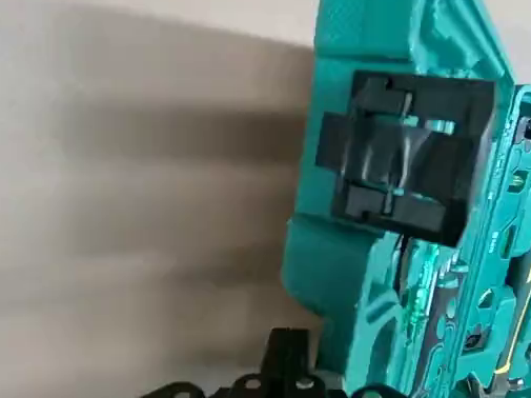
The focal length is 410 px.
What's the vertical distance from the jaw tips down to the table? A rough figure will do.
~13 centimetres
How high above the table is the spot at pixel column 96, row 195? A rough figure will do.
~0 centimetres
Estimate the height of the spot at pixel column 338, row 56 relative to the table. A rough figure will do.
~12 centimetres
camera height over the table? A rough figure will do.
~25 centimetres
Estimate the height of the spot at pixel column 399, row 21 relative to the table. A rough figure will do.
~14 centimetres
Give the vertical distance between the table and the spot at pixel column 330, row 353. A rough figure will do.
~15 centimetres
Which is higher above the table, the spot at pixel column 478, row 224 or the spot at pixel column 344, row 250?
the spot at pixel column 344, row 250
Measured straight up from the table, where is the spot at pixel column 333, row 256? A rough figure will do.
~13 centimetres
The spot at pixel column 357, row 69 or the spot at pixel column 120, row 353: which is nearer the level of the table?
the spot at pixel column 120, row 353
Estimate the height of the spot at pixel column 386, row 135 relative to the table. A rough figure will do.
~14 centimetres
